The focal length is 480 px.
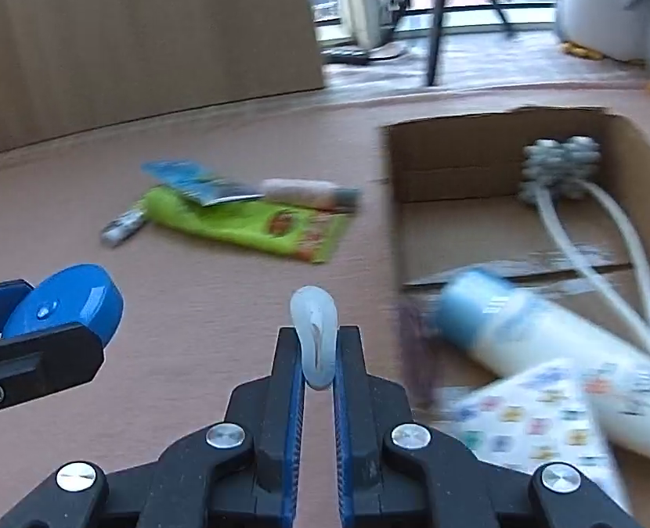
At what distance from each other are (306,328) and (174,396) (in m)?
0.168

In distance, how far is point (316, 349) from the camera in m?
0.128

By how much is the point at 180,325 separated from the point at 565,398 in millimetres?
230

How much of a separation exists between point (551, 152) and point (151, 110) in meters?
0.447

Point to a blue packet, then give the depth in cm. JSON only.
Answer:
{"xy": [198, 180], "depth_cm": 37.4}

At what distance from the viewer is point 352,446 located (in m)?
0.087

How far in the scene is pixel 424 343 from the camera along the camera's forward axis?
0.256 meters

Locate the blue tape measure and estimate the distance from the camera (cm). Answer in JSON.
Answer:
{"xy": [69, 301], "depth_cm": 14.8}

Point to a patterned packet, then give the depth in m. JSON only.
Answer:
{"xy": [535, 426], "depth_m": 0.170}

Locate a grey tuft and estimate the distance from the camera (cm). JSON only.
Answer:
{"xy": [562, 160], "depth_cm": 28.2}

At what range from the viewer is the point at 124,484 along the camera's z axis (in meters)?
0.078

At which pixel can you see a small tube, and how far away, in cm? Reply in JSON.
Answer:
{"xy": [124, 227], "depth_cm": 37.0}

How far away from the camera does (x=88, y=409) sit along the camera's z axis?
0.264 meters

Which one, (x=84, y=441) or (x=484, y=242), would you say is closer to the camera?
(x=84, y=441)

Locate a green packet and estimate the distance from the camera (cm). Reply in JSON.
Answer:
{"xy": [253, 223], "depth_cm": 34.3}

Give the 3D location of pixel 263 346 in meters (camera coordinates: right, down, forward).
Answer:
(-0.036, 0.049, 0.280)

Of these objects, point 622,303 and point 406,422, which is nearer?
point 406,422

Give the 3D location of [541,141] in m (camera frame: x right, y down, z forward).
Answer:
(0.144, -0.079, 0.291)

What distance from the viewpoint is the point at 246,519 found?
0.075m

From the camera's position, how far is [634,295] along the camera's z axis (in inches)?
9.74

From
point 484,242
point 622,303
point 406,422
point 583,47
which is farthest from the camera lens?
point 583,47

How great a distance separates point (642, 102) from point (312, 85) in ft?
1.179

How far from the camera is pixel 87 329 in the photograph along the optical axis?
13.5 centimetres
